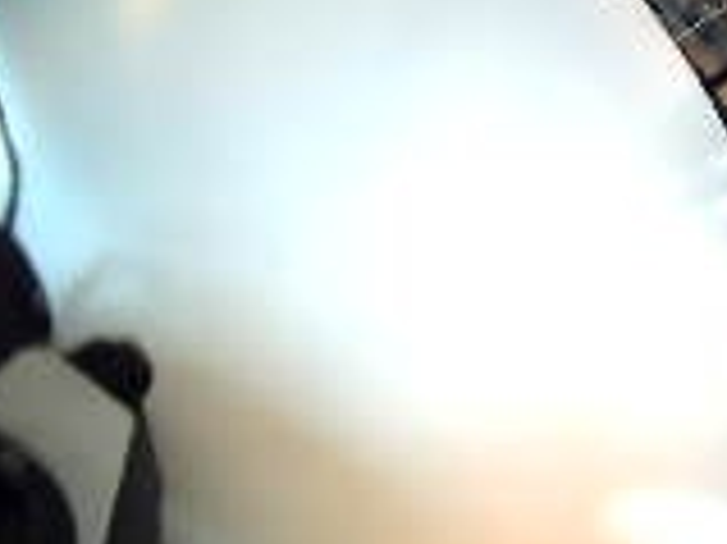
The distance between the lens and the point at (482, 180) is 0.084 meters.
The distance between the lens and the point at (304, 70) is 0.089 meters.
The distance between the lens and the point at (614, 148) is 0.100 meters.
The distance between the lens and the point at (592, 317) is 0.076 meters.
The distance between the lens and the point at (486, 441) is 0.061 meters.
